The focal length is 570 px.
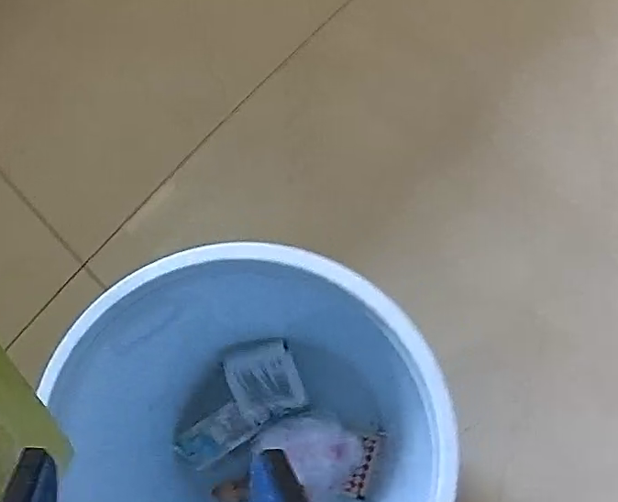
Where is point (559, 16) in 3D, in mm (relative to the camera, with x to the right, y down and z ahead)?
(298, -263, 559)

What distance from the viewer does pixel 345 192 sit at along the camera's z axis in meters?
0.523

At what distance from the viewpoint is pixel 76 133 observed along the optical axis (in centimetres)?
56.5

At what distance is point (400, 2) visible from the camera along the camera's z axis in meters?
0.574

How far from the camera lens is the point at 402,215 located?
514 mm

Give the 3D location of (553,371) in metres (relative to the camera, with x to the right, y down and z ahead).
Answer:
(0.227, 0.098, 0.472)

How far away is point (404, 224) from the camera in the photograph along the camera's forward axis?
0.512 m

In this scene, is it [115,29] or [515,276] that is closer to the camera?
[515,276]

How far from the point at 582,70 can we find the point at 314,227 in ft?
1.141

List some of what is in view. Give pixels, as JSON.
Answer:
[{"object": "light blue bin", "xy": [391, 363]}, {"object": "crumpled white-pink bag", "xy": [326, 454]}]

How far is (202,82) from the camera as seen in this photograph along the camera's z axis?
0.567 m

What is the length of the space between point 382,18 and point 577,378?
1.304 ft

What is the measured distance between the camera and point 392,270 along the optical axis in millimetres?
501

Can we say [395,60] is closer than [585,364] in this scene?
No

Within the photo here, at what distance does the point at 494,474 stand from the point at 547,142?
1.020ft

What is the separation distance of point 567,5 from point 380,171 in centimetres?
32.3

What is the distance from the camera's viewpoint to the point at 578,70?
541 millimetres
